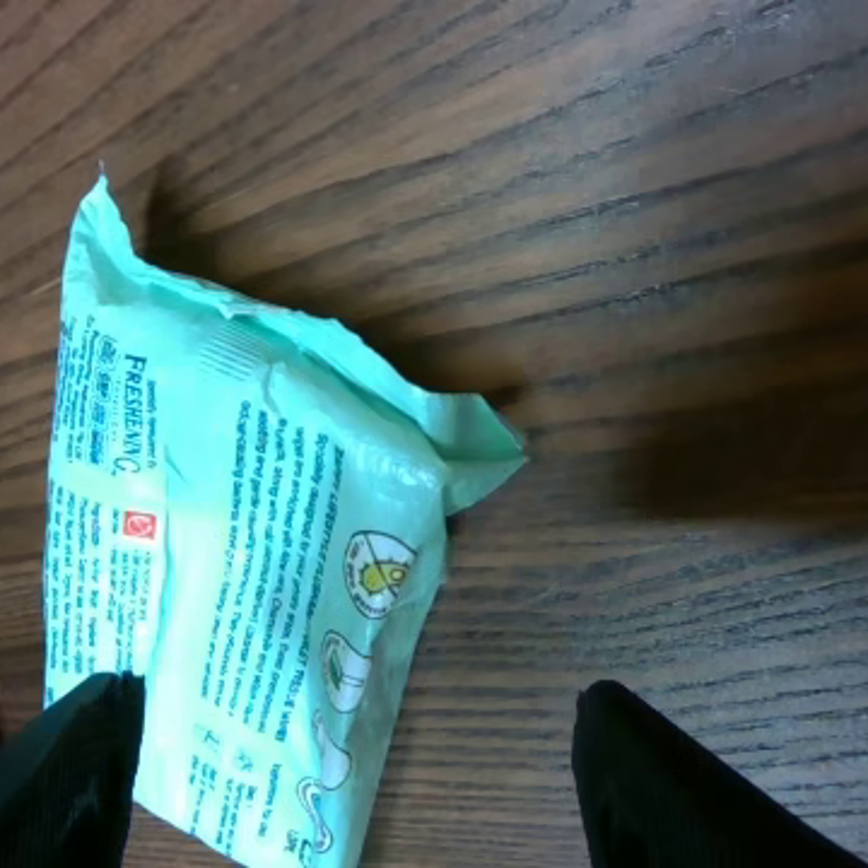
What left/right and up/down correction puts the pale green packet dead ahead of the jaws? Left 1.4 centimeters; up 2.1 centimeters.
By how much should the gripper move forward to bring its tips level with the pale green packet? 2.4 centimeters.
